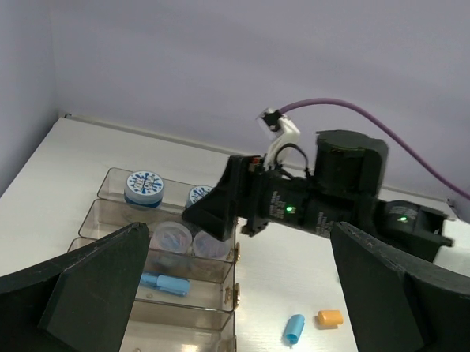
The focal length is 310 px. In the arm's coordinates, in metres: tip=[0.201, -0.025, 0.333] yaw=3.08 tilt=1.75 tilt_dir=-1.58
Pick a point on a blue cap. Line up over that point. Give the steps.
Blue cap: pixel (295, 325)
Going straight down, the gripper lands: below the image
Gap right in the image ≈ 0.178 m
Gap up in the image ≈ 0.127 m
Image right, in the arm's axes = (cos(yaw), sin(yaw)) = (cos(3.08), sin(3.08)) = (-0.998, 0.062)
Image up, in the arm's axes = (-sin(yaw), cos(yaw)) = (-0.062, -0.998)
Move = gap right × image right + gap up × image up = 0.178 × (-0.998, 0.062) + 0.127 × (-0.062, -0.998) = (-0.186, -0.116) m
Target = tip + move = (0.201, -0.025) + (-0.186, -0.116) = (0.015, -0.141) m
Length of the move = √((-0.186)² + (-0.116)²) = 0.219 m
Already lined up (within 0.02 m)? 0.219 ≥ 0.02, so no
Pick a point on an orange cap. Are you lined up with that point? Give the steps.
Orange cap: pixel (329, 319)
Going straight down, the gripper lands: below the image
Gap right in the image ≈ 0.239 m
Gap up in the image ≈ 0.145 m
Image right, in the arm's axes = (cos(yaw), sin(yaw)) = (cos(3.08), sin(3.08)) = (-0.998, 0.062)
Image up, in the arm's axes = (-sin(yaw), cos(yaw)) = (-0.062, -0.998)
Move = gap right × image right + gap up × image up = 0.239 × (-0.998, 0.062) + 0.145 × (-0.062, -0.998) = (-0.248, -0.130) m
Target = tip + move = (0.201, -0.025) + (-0.248, -0.130) = (-0.047, -0.155) m
Length of the move = √((-0.248)² + (-0.130)²) = 0.280 m
Lined up (within 0.02 m)? 0.280 ≥ 0.02, so no
